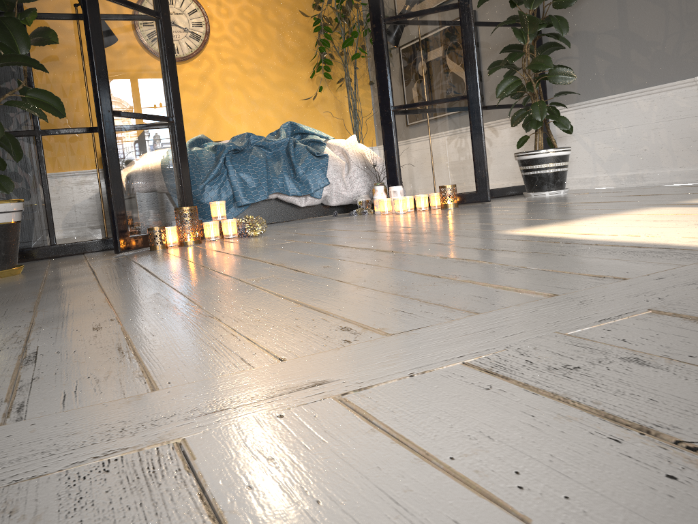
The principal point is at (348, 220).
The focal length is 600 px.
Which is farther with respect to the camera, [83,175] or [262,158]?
[262,158]

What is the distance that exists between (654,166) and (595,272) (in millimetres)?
2985

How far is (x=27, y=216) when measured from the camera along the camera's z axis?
3015mm

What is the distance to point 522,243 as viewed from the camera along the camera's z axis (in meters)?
1.66

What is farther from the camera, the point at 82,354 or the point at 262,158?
the point at 262,158

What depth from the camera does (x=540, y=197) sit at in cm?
373

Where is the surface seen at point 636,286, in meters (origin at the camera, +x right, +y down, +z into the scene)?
(0.47, 0.11, 0.98)

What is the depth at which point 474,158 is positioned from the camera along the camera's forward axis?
3.69 m

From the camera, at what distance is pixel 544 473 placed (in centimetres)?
42

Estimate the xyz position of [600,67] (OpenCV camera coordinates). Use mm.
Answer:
(1665, -1014, 3987)

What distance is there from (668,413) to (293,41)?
632cm

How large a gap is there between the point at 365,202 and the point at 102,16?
194 cm

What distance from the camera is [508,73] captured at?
4044 millimetres

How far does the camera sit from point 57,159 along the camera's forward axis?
307cm

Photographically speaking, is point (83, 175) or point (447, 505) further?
point (83, 175)

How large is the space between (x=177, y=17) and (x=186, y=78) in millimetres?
578

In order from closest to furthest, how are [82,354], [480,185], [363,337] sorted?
[363,337]
[82,354]
[480,185]

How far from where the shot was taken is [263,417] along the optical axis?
0.58 metres

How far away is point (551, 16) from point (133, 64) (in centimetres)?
243

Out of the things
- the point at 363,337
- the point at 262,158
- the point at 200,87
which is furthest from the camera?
the point at 200,87

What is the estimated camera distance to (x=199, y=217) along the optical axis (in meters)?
3.82

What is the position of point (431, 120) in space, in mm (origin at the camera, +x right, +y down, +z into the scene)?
(514, -628, 3777)

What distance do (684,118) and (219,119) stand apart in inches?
165
